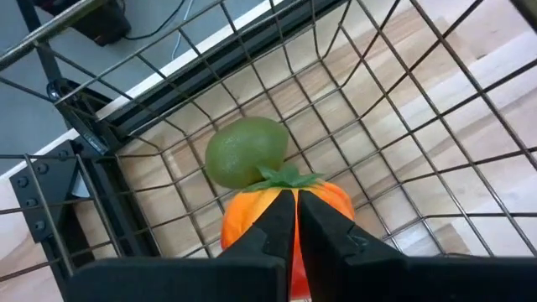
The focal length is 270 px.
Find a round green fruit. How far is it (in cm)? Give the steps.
Position in the image: (246, 151)
Opposite edges: (208, 174), (284, 128)
Apparent size = sqrt((284 - 208)^2 + (174 - 128)^2) = 89 px
Real size: about 6.0 cm
Depth = focal length * real size / apparent size = 270 * 6.0 / 89 = 18.2 cm
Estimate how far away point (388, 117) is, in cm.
20.2
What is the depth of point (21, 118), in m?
1.211
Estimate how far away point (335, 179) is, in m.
0.202
